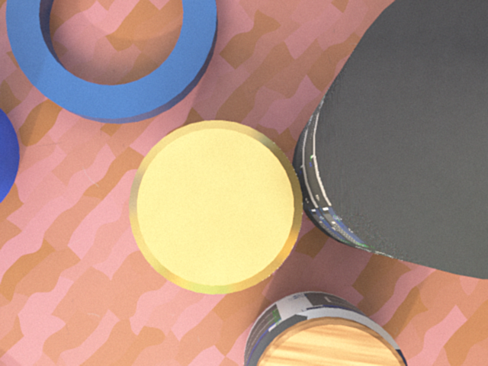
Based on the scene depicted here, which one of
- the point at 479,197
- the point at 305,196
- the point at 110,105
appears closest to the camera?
the point at 479,197

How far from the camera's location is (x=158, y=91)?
0.447 metres

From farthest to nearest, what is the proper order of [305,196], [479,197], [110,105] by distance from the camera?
[110,105], [305,196], [479,197]

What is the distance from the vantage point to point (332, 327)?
0.354 m

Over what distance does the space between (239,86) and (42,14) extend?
0.113m

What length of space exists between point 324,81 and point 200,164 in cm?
13.7

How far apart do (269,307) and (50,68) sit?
171 mm

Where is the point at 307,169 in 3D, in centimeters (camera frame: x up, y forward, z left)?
(0.6, 35.8, -2.7)

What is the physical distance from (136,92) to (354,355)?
18.3 cm

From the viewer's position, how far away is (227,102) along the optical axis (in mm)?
471

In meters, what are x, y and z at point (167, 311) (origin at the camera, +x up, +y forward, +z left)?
(-0.070, 0.466, 0.042)

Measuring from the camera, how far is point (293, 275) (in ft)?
1.532

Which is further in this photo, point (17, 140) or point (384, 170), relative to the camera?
point (17, 140)

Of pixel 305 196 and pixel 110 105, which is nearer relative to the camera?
pixel 305 196

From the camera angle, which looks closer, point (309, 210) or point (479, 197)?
point (479, 197)

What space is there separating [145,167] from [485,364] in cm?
22.8

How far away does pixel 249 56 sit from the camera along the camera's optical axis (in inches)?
18.58

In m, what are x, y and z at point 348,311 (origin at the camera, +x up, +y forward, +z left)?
(-0.056, 0.374, -0.046)

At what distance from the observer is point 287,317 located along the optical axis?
1.235ft

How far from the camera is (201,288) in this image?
35.9cm

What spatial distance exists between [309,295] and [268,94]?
0.113 metres

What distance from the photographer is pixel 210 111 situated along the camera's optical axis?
1.545ft

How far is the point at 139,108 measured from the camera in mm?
447
